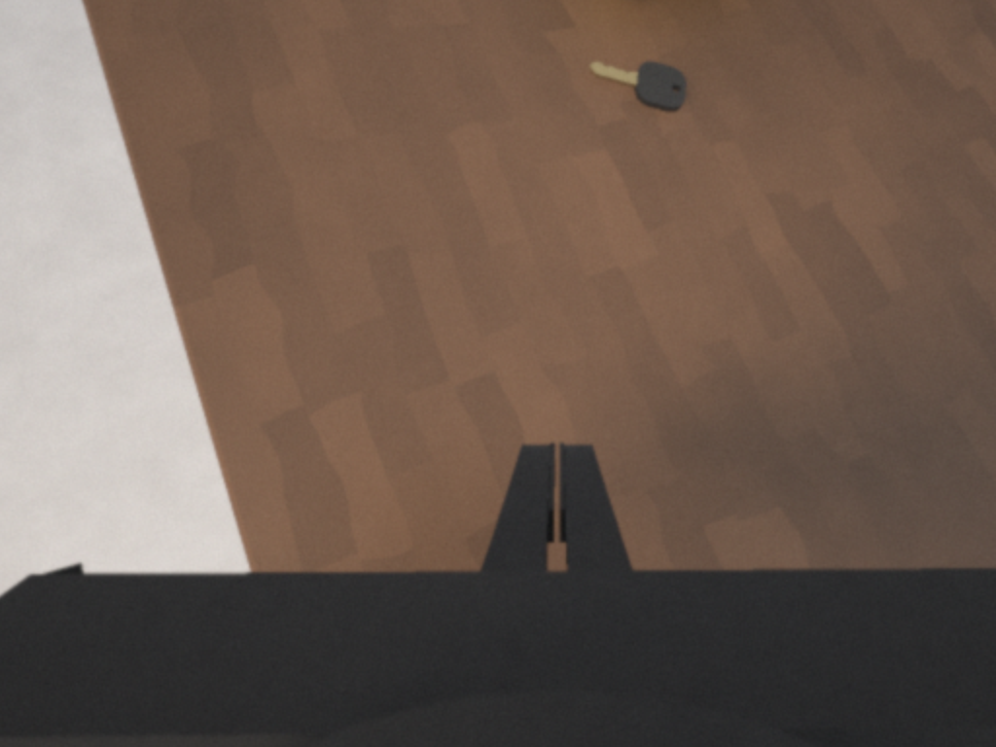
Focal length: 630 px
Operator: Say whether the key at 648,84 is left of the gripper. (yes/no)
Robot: no
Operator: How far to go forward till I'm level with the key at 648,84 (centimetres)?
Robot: 13.8 cm
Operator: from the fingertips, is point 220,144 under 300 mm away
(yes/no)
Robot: yes
